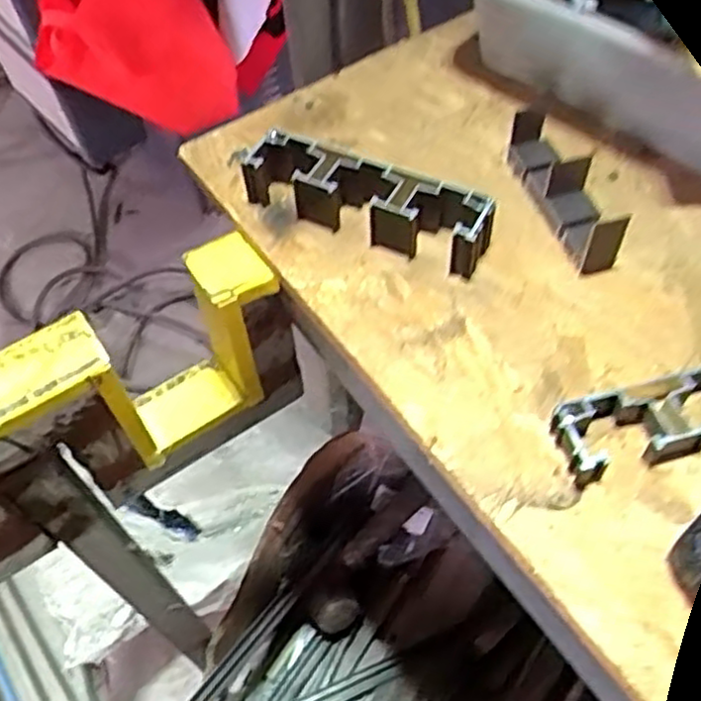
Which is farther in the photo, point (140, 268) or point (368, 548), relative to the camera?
point (140, 268)

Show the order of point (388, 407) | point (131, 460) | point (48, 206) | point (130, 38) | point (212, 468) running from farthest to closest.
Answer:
1. point (48, 206)
2. point (130, 38)
3. point (212, 468)
4. point (131, 460)
5. point (388, 407)

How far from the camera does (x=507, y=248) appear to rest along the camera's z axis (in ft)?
1.251

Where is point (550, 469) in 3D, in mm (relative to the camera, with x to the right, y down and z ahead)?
(85, 51, 309)

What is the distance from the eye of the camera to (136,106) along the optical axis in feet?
3.945

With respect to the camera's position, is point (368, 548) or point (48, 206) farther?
point (48, 206)

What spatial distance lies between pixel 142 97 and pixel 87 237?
562 mm

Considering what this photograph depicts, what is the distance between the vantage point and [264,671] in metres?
0.808

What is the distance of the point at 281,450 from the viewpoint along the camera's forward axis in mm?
1078

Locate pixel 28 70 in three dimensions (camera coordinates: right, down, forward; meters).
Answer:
(-0.629, -0.546, 1.414)

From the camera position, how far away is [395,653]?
808 mm

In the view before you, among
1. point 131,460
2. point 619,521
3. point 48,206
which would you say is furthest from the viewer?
point 48,206

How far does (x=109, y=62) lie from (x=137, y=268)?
1.922 feet

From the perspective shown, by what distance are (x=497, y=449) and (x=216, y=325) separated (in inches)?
7.07

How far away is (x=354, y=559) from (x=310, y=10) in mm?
557

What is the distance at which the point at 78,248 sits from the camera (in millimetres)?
1650

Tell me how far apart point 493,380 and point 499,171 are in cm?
14.1

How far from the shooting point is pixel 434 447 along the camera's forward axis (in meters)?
0.318

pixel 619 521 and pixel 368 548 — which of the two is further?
pixel 368 548

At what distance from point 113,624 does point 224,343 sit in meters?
0.589

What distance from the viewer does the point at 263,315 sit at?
421mm

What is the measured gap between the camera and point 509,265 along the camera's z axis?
0.374 m

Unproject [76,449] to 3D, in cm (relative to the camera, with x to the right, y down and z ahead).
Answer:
(-15.2, 5.5, 40.2)
